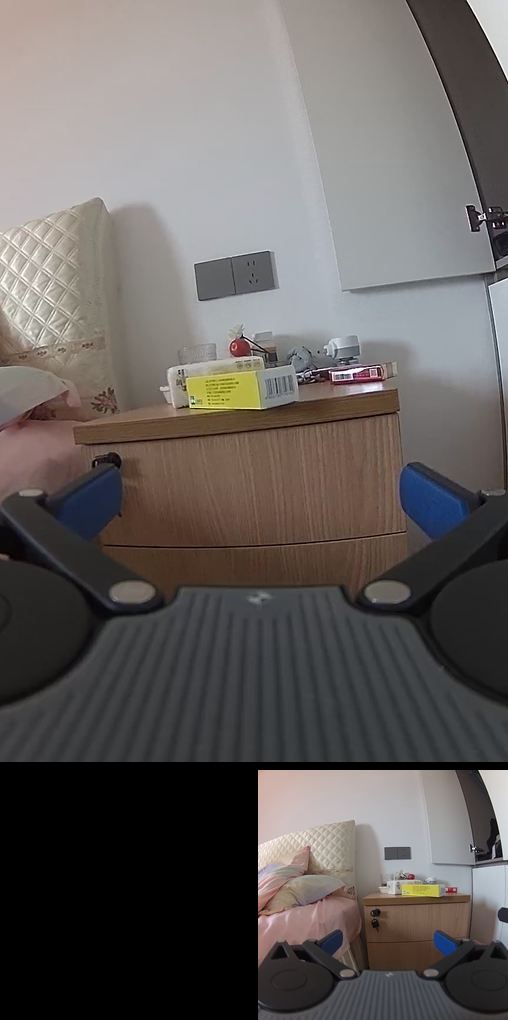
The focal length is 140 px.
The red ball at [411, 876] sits 25.5 inches from the camera.
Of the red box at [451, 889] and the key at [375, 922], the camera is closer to the key.
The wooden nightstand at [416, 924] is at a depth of 19.5 inches.
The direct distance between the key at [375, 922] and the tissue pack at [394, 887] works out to 6.6 inches.
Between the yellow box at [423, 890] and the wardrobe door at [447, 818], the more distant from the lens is the wardrobe door.
